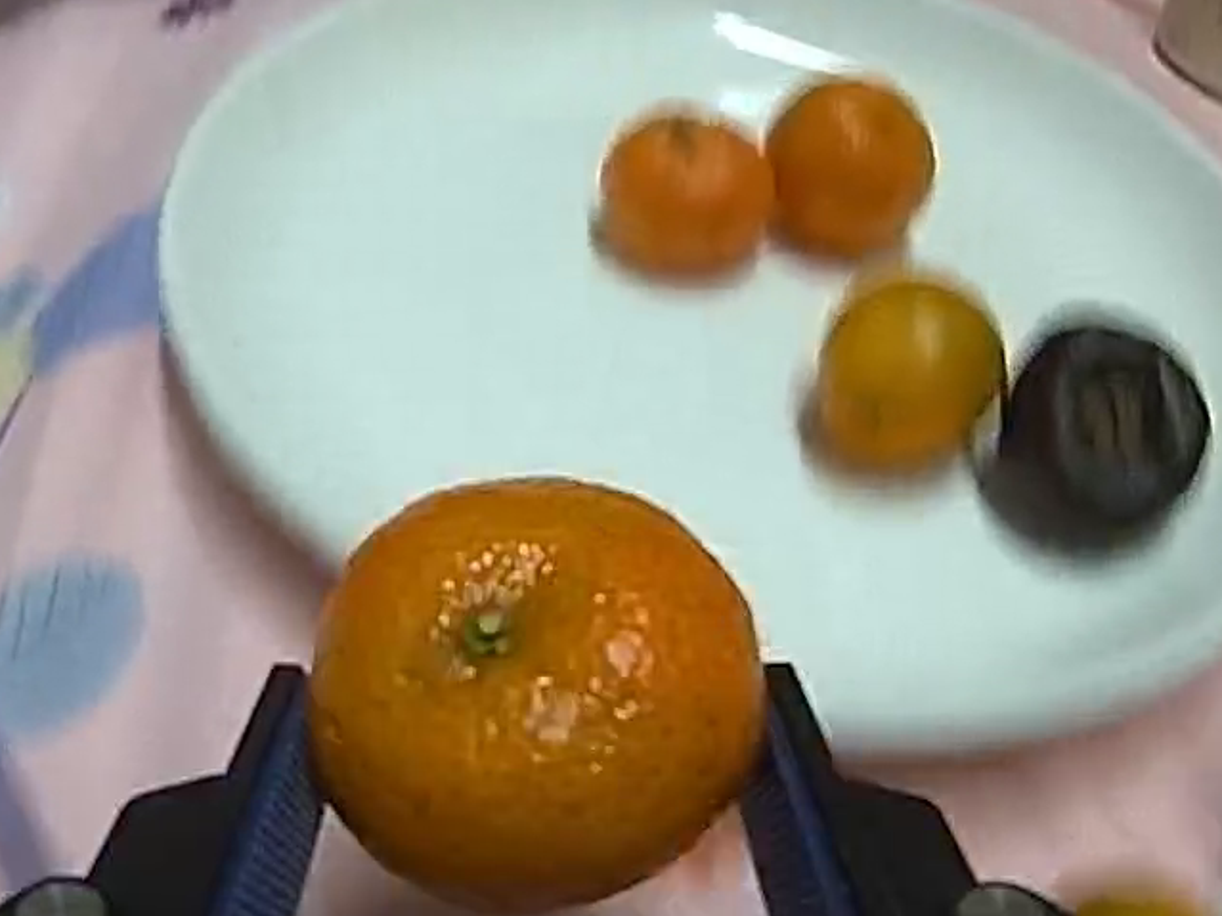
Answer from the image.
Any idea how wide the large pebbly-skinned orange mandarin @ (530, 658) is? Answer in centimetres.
4.2 centimetres or so.

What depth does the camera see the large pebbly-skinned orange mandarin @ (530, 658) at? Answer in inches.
Close to 3.9 inches.

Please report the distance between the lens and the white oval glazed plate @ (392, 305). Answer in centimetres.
Looks like 25.0 centimetres.

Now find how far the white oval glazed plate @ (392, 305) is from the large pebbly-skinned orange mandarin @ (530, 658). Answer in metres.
About 0.159 metres apart.

